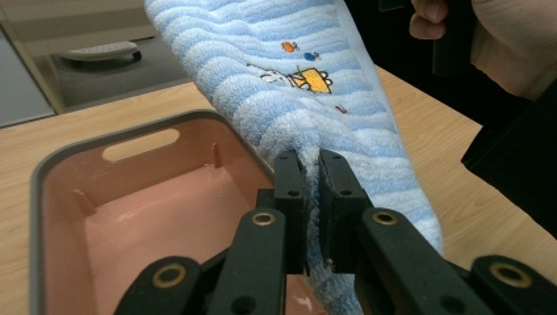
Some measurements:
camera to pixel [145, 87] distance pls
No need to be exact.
1.56 meters.
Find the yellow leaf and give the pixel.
Not in the image.
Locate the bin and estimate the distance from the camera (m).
[141, 197], 0.35 meters
